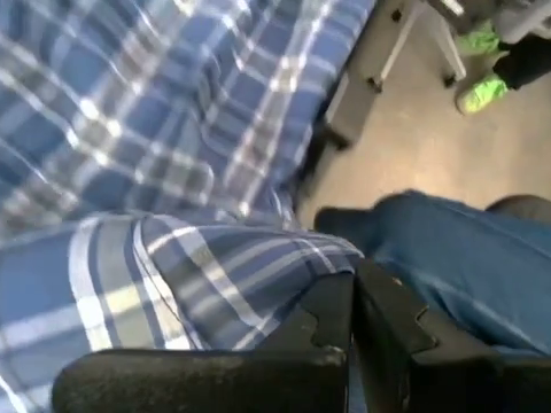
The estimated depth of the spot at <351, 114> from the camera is 8.9 inches.
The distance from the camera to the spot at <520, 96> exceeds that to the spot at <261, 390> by 61.0 inches.
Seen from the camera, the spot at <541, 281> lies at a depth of 19.0 inches.
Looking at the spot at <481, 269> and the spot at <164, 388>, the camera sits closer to the spot at <164, 388>.
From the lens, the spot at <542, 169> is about 62.5 inches away.
